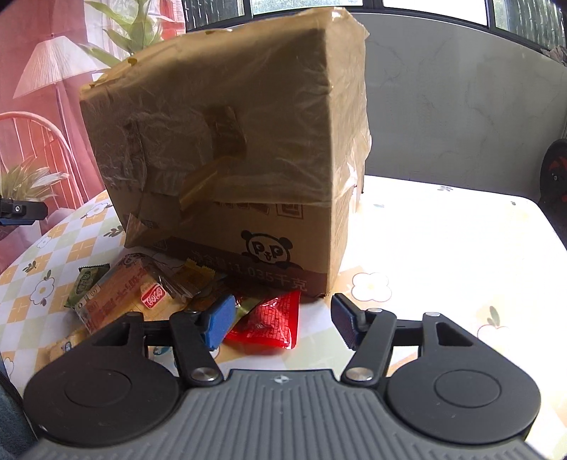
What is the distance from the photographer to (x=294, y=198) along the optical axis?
17.8 cm

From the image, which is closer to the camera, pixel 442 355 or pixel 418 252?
pixel 442 355

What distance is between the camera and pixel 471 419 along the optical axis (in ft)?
0.111

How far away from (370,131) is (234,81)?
4.564ft

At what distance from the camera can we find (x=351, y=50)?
15.4cm

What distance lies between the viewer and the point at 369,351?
0.067 metres

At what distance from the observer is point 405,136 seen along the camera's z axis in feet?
4.215

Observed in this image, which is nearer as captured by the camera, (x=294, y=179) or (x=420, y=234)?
(x=294, y=179)

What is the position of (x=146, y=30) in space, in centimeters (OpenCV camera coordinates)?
(-39.6, -60.0, 52.7)

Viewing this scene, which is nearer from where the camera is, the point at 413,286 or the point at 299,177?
the point at 299,177

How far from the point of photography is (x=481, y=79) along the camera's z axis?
0.920 meters

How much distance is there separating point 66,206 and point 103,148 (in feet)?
1.302

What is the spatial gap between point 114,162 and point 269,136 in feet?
0.656

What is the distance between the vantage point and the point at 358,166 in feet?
0.710

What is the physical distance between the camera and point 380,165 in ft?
4.718

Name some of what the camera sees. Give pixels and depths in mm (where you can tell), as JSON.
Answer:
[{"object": "orange packet", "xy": [117, 297], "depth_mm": 191}, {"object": "green packet", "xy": [85, 285]}, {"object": "flowered tablecloth", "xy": [443, 254], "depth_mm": 258}, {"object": "red packet", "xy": [269, 322], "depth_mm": 203}, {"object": "taped brown cardboard box", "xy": [227, 148], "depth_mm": 173}]

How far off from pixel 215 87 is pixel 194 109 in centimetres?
2.6

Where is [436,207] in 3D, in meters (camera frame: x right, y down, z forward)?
(0.227, -0.039, 0.339)
